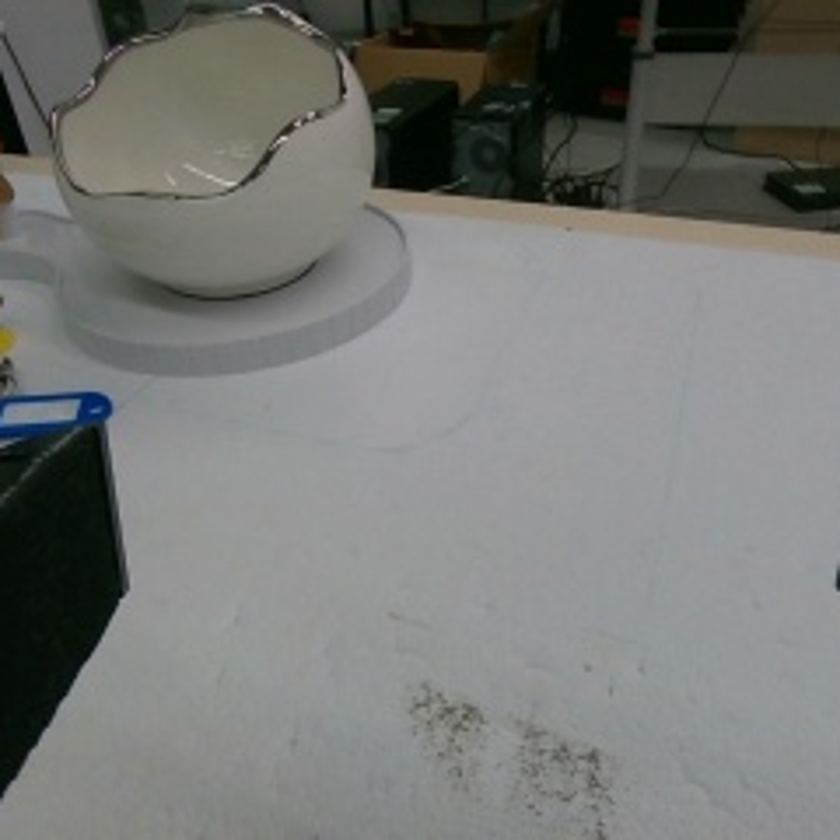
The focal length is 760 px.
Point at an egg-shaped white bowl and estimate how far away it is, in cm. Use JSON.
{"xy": [215, 124], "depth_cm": 36.2}
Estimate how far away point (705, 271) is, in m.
0.357
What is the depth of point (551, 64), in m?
2.636
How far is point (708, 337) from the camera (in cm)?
31.1
